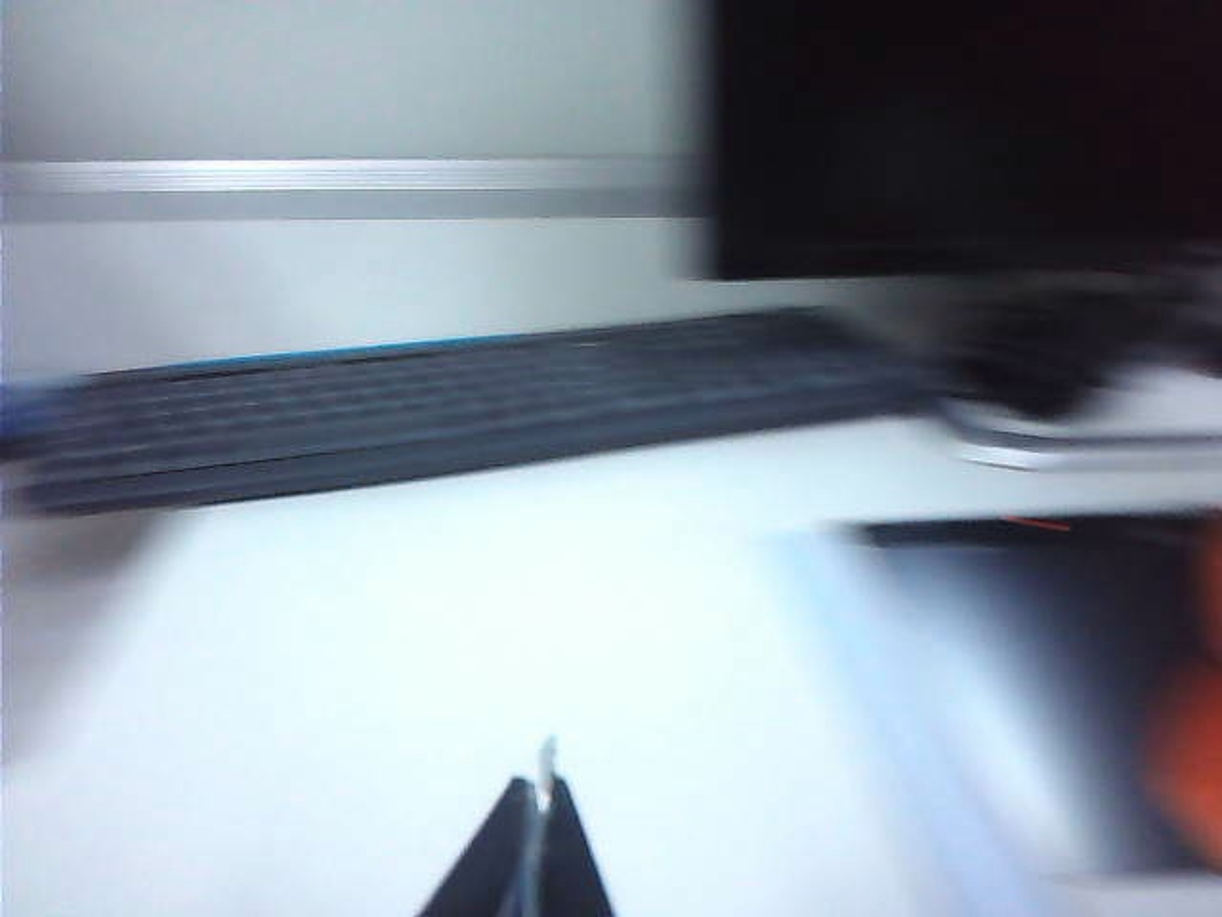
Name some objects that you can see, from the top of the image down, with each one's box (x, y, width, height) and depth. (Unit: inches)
black computer monitor: [712, 0, 510, 277]; 15.4 in
black keyboard: [6, 309, 920, 203]; 15.8 in

